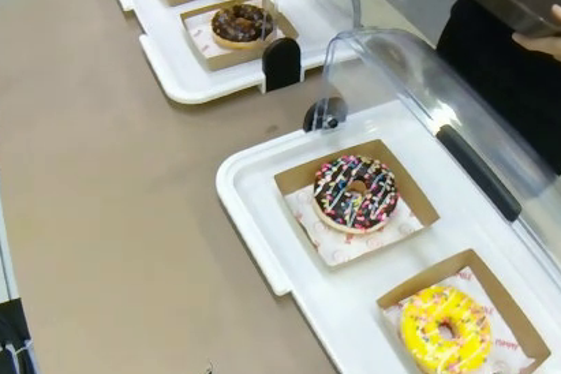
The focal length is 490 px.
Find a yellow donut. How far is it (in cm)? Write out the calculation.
Location: (453, 352)
Edges: (426, 289), (466, 371)
Span in the image = sqrt((466 - 426)^2 + (371 - 289)^2) = 91 px
Actual span: about 8.9 cm
Depth = focal length * actual span / span in the image = 490 * 8.9 / 91 = 47.9 cm
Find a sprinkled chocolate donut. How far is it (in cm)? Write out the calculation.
Location: (356, 191)
Edges: (314, 194), (397, 194)
Span in the image = 397 - 314 = 83 px
Actual span: about 9.0 cm
Depth = focal length * actual span / span in the image = 490 * 9.0 / 83 = 53.1 cm
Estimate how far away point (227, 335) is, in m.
0.470
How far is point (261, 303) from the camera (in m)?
0.491
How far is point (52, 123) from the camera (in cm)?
58.0
